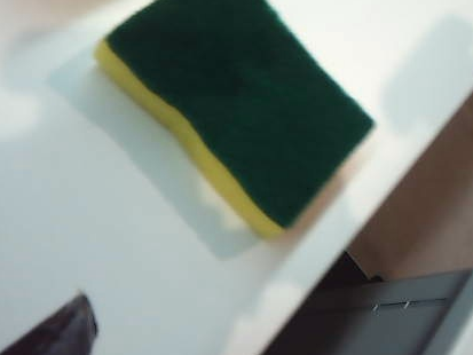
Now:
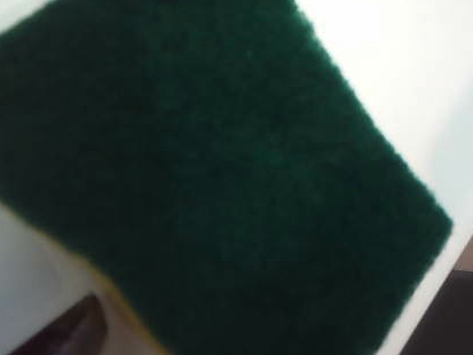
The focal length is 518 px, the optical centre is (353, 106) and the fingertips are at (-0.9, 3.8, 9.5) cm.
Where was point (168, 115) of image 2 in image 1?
[207, 50]
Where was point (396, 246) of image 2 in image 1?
[336, 127]
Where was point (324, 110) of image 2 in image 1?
[289, 57]
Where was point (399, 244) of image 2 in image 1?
[338, 126]
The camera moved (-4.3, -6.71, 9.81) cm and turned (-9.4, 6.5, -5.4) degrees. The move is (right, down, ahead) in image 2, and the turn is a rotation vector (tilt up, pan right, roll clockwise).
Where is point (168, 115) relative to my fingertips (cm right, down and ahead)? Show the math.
Same point in image 1: (207, 50)
Lens distortion: small
Corrected for the turn = (207, 50) rotated by (9.4, -6.5, 5.4) degrees = (145, -60)
Parallax in y = -60 − 115 = -175 px
Pixels from centre = -60 − 106 = -166 px
Depth = (focal length × move down − pixels from centre × move ahead) ÷ parallax = (518 × (-6.71) − (-166) × 9.81) ÷ (-175) = (-3475.78 − (-1628.46)) ÷ (-175) = -1847.32 ÷ (-175) = 10.6 cm
Right of the camera = (x − centre x) × depth ÷ focal length = (168 − 353) × 10.6 ÷ 518 = -3.8 cm
Down from the camera = (y − centre y) × depth ÷ focal length = (115 − 106) × 10.6 ÷ 518 = 0.2 cm
Offset = (right, down, depth) − fingertips = (-3.8, 0.2, 10.6) − (-0.9, 3.8, 9.5) = (-2.9, -3.6, 1.1) cm
Between the fingers? no
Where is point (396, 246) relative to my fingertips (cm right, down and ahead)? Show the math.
Same point in image 1: (336, 127)
Lens distortion: small
Corrected for the turn = (336, 127) rotated by (9.4, -6.5, 5.4) degrees = (278, 37)
Parallax in y = 37 − 246 = -209 px
Pixels from centre = 37 − 106 = -69 px
Depth = (focal length × move down − pixels from centre × move ahead) ÷ parallax = (518 × (-6.71) − (-69) × 9.81) ÷ (-209) = (-3475.78 − (-676.89)) ÷ (-209) = -2798.89 ÷ (-209) = 13.4 cm
Right of the camera = (x − centre x) × depth ÷ focal length = (396 − 353) × 13.4 ÷ 518 = 1.1 cm
Down from the camera = (y − centre y) × depth ÷ focal length = (246 − 106) × 13.4 ÷ 518 = 3.6 cm
Offset = (right, down, depth) − fingertips = (1.1, 3.6, 13.4) − (-0.9, 3.8, 9.5) = (2.0, -0.2, 3.9) cm
Between the fingers? no
